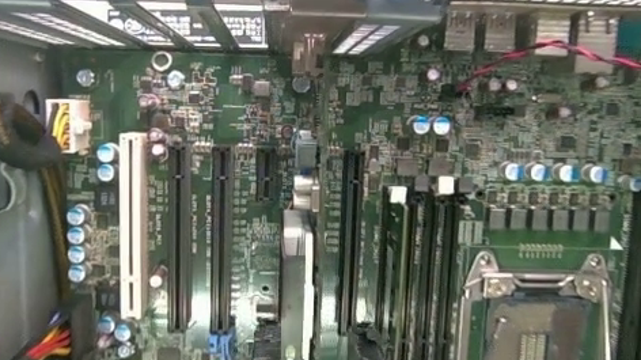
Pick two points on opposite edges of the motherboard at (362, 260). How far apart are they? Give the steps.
Actual size ≈ 27.2 cm
Edges: (70, 274), (629, 249)
Size in the image = √((629 − 70)² + (274 − 249)²) = 560 px
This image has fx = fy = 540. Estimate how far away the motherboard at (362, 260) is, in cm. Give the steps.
Depth = focal length × actual size / size in the image = 540 × 27.2 / 560 = 26.2 cm
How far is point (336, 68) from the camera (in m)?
0.251
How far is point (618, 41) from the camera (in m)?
0.244
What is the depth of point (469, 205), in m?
0.259
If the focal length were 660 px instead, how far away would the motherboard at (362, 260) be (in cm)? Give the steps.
Depth = focal length × actual size / size in the image = 660 × 27.2 / 560 = 32.1 cm
